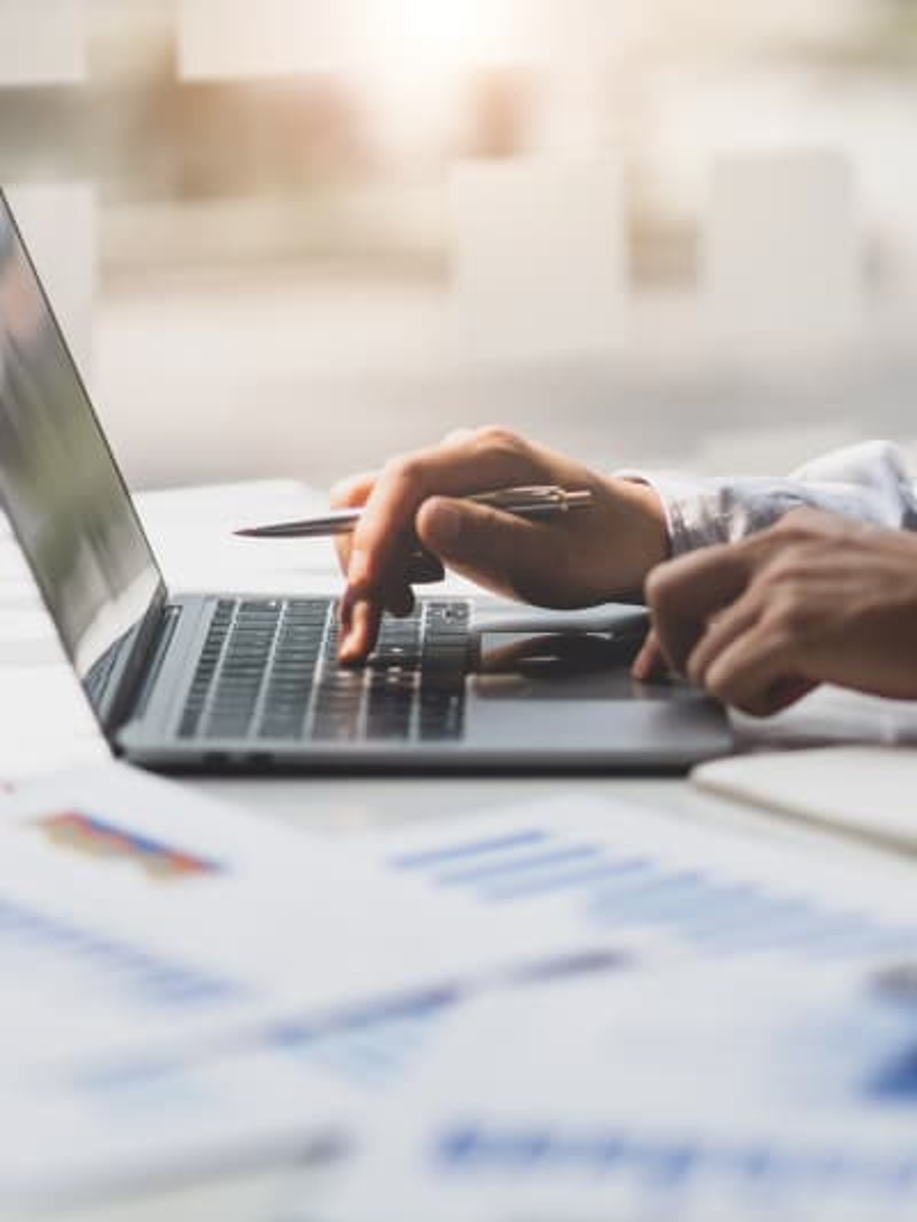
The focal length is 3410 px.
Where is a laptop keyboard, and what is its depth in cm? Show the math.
Position in the image: (310, 684)
Edge pixels: (193, 679), (466, 672)
Size in the image = √((466 − 193)² + (679 − 672)²) = 273 px
Physical size ≈ 9.4 cm
Depth = focal length × physical size ÷ size in the image = 3410 × 9.4 ÷ 273 = 117.4 cm
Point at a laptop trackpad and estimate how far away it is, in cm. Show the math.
Position in the image: (562, 668)
Edge pixels: (480, 663), (688, 691)
Size in the image = √((688 − 480)² + (691 − 663)²) = 210 px
Physical size ≈ 7.4 cm
Depth = focal length × physical size ÷ size in the image = 3410 × 7.4 ÷ 210 = 120.2 cm
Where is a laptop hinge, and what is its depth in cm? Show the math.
Position in the image: (134, 663)
Edge pixels: (104, 730), (163, 588)
Size in the image = √((163 − 104)² + (730 − 588)²) = 154 px
Physical size ≈ 5.3 cm
Depth = focal length × physical size ÷ size in the image = 3410 × 5.3 ÷ 154 = 117.4 cm
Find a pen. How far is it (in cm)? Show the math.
Position in the image: (500, 498)
Edge pixels: (239, 535), (592, 498)
Size in the image = √((592 − 239)² + (535 − 498)²) = 355 px
Physical size ≈ 13.4 cm
Depth = focal length × physical size ÷ size in the image = 3410 × 13.4 ÷ 355 = 128.7 cm
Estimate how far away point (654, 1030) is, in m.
0.83
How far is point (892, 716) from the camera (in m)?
1.14
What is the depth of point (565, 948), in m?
0.88
